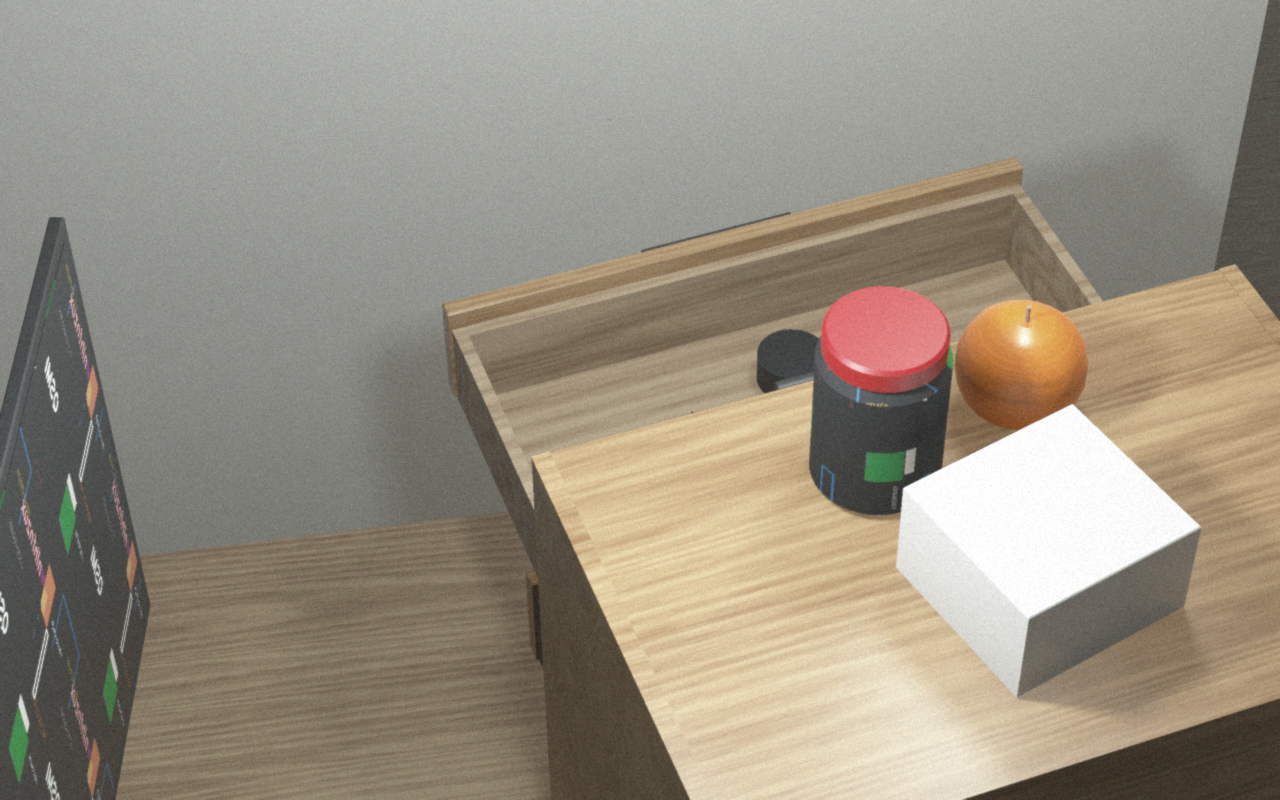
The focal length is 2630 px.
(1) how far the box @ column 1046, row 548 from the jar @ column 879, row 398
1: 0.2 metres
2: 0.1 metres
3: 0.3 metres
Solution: 2
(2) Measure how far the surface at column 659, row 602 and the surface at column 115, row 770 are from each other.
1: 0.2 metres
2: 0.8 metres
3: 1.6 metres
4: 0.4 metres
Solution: 4
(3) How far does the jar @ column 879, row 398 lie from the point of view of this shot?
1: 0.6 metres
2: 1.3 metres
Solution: 2
